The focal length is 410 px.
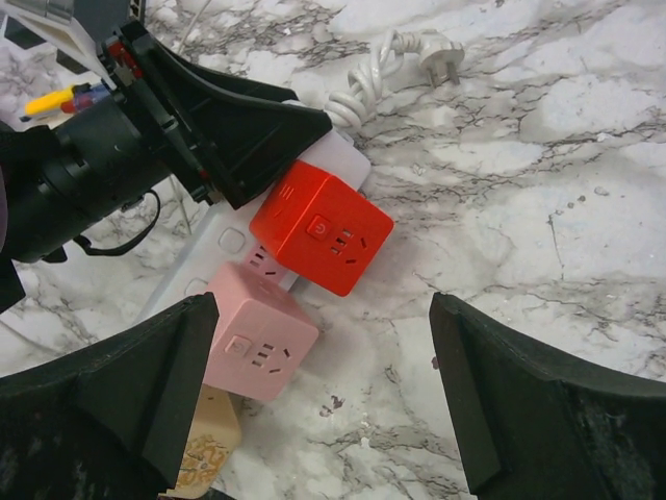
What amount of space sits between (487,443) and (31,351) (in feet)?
1.572

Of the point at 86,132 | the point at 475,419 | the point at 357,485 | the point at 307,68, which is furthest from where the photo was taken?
the point at 307,68

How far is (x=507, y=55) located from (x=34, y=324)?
511 mm

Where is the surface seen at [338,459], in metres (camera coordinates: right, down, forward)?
(0.002, 0.148, 0.290)

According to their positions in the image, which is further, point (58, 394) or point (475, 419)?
point (475, 419)

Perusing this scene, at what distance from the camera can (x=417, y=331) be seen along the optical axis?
0.288 metres

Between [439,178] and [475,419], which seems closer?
[475,419]

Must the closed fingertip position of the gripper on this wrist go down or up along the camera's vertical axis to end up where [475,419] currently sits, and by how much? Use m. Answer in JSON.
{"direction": "down", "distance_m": 0.023}

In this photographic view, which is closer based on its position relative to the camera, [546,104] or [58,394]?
[58,394]

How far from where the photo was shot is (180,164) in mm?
233

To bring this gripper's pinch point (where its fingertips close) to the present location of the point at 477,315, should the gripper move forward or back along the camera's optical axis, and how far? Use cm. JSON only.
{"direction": "back", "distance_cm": 3.2}

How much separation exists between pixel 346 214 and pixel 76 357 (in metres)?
0.167

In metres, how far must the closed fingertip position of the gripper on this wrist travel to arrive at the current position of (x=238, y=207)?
0.122

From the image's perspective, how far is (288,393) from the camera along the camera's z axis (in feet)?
1.025

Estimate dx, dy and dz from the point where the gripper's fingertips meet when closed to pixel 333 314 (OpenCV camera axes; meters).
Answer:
(0.004, 0.027, 0.163)

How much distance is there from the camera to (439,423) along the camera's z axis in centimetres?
27.2

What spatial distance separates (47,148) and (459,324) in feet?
0.754

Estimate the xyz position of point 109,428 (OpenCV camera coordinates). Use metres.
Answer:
(-0.047, 0.037, 0.084)

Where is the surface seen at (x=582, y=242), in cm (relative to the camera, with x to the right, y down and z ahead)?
(16.0, -0.7, 26.3)

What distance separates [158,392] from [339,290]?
0.158 m

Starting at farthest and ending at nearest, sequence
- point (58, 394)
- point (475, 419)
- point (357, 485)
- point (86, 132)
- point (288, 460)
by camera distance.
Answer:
point (288, 460)
point (357, 485)
point (86, 132)
point (475, 419)
point (58, 394)

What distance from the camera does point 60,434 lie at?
70 mm

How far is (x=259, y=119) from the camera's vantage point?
239mm

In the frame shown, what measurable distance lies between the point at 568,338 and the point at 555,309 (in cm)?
1.9

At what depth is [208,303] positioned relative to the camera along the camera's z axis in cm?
14.8

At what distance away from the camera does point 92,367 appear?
8.4 cm

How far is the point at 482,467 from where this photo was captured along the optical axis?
0.099 m
